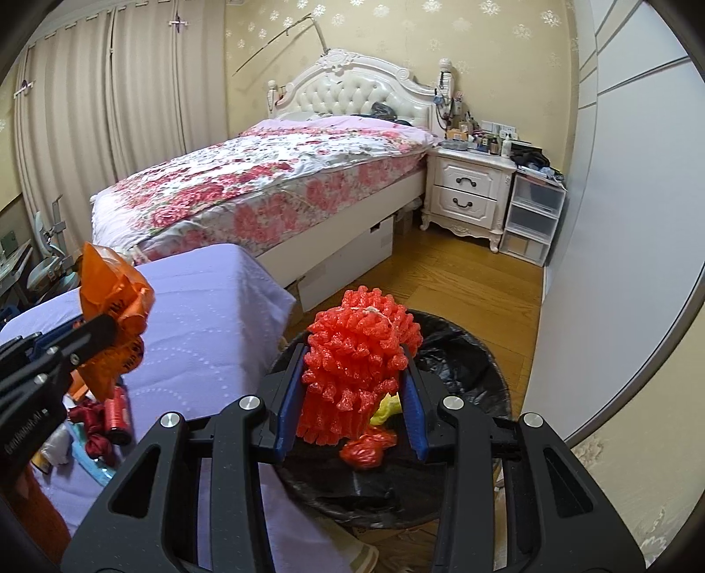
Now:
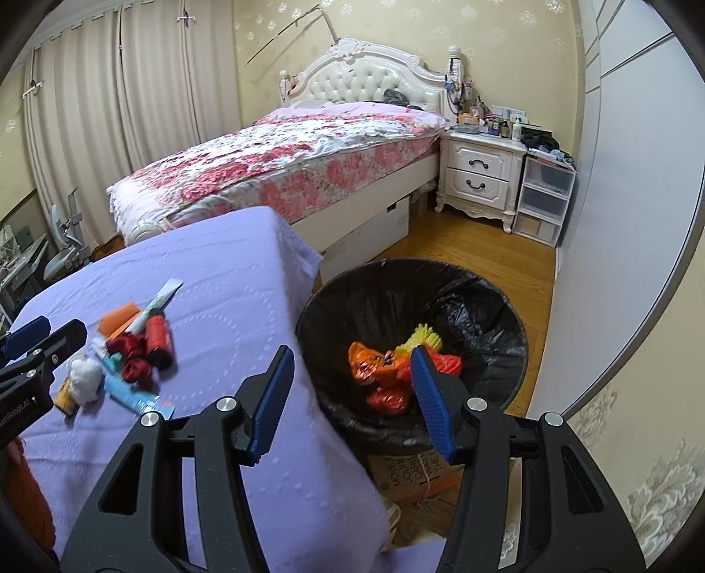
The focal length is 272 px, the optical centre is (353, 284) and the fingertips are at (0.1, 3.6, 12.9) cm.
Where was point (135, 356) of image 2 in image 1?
[95, 432]
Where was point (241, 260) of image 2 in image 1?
[198, 320]
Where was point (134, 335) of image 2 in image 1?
[94, 405]
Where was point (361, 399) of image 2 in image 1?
[333, 454]
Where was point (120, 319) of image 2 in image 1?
[82, 379]
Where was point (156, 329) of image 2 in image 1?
[113, 405]
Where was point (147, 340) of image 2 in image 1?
[106, 416]
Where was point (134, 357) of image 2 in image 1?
[94, 433]
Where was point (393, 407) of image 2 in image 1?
[364, 461]
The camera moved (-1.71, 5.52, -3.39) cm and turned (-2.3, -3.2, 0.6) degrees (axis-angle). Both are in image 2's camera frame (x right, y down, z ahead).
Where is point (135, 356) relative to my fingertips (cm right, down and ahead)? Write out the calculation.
Same point in image 1: (95, 432)
Lens distortion: too large to triangulate
Estimated depth ≈ 16.5 cm
Right of the camera ≈ -17.9 cm
Down from the camera ≈ 5.9 cm
Offset = (right, down, depth) − fingertips = (-17.9, 5.9, 16.5) − (0.1, 3.6, 12.9) = (-18.0, 2.3, 3.6) cm
Between the fingers? no
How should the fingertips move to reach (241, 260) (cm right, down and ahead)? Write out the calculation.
Same point in image 1: (198, 320)
Lens distortion: too large to triangulate
Estimated depth ≈ 28.9 cm
Right of the camera ≈ -12.7 cm
Down from the camera ≈ -2.7 cm
Offset = (right, down, depth) − fingertips = (-12.7, -2.7, 28.9) − (0.1, 3.6, 12.9) = (-12.8, -6.3, 16.0) cm
Between the fingers? no
